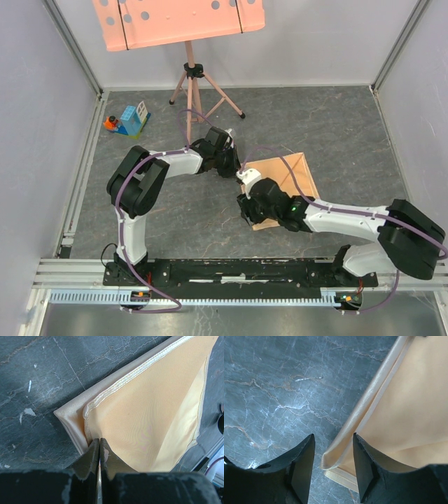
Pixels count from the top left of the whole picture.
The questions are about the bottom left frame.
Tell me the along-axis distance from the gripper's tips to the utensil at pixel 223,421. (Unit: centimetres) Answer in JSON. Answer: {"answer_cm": 16.5}
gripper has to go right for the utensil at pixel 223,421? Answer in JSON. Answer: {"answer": true}
